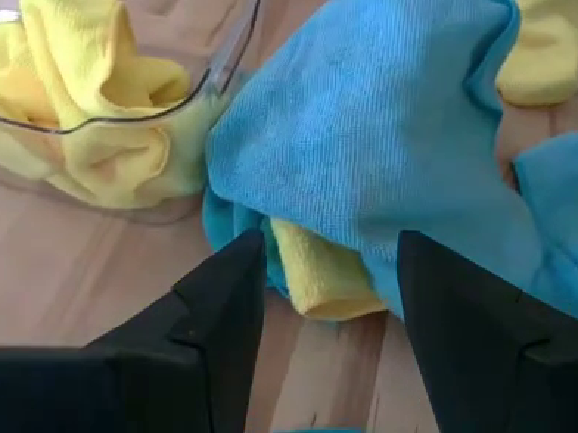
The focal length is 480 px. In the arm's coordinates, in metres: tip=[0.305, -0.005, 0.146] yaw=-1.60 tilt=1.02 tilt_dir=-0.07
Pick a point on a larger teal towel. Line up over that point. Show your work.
Larger teal towel: at (379, 139)
Going straight down, the gripper lands at: (299, 411)
Error right in the image ~ 0.031 m
Error up in the image ~ 0.093 m
Image right, in the arm's axes = (cos(yaw), sin(yaw)) = (cos(-1.60), sin(-1.60)) = (-0.029, -1.000)
Image up, in the arm's axes = (-sin(yaw), cos(yaw)) = (1.000, -0.029)
Move = error right * image right + error up * image up = 0.031 * (-0.029, -1.000) + 0.093 * (1.000, -0.029) = (0.092, -0.034) m
Target = tip + move = (0.305, -0.005) + (0.092, -0.034) = (0.397, -0.039) m
Distance to move = sqrt(0.092**2 + (-0.034)**2) = 0.098 m
Already lined up (within 0.02 m)? 0.098 >= 0.02, so no
